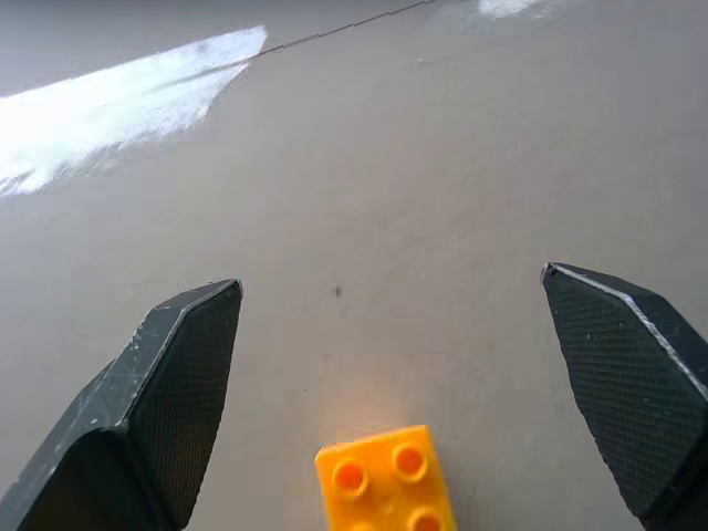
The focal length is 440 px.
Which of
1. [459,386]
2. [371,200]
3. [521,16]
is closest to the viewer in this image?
[459,386]

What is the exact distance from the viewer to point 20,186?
0.639 feet

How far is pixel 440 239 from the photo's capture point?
0.18 m

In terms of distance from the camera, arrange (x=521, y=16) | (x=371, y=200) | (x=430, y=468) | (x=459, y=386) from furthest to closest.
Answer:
(x=521, y=16) > (x=371, y=200) > (x=459, y=386) > (x=430, y=468)

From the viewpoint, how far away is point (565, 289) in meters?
0.09

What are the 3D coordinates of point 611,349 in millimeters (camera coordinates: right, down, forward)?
(45, 14, 75)

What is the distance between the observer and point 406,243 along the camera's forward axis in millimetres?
175

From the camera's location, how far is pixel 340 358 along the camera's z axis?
0.15 m

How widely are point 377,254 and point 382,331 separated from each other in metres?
0.03

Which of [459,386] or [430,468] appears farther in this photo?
[459,386]

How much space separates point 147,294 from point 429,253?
11.1 cm

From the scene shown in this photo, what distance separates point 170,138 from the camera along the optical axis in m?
0.20

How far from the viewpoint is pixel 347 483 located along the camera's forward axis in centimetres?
10.8

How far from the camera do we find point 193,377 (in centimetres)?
7.2

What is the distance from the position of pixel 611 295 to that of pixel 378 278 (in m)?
0.10

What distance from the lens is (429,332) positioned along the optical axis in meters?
0.16

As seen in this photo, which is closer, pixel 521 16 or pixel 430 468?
pixel 430 468

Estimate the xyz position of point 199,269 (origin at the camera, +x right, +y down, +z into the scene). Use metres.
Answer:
(-0.061, 0.001, 0.173)

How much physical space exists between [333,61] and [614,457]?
21.1 cm

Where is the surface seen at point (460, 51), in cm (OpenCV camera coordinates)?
(5.5, -11.1, 22.2)

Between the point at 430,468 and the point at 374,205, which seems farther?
the point at 374,205

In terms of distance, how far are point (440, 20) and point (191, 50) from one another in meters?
0.13

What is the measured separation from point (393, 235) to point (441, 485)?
96 millimetres
